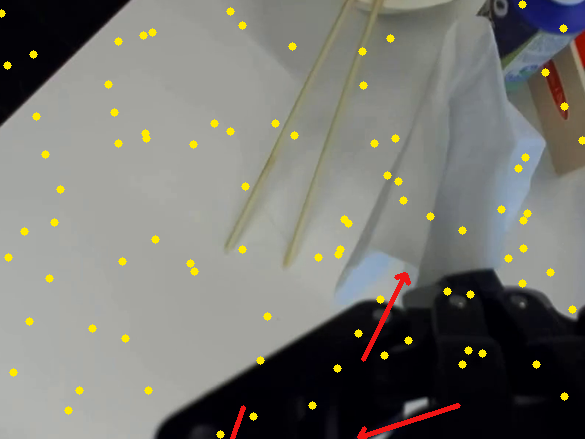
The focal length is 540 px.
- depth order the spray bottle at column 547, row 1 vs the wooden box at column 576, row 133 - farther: wooden box
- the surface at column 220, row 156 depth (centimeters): 38
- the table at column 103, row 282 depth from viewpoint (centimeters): 37
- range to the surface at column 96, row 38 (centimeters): 39
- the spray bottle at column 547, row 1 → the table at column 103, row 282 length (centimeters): 31
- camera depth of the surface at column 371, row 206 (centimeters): 38
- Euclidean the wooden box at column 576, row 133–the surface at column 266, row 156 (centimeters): 21
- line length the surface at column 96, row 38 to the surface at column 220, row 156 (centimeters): 12
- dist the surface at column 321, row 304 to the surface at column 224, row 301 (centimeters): 6
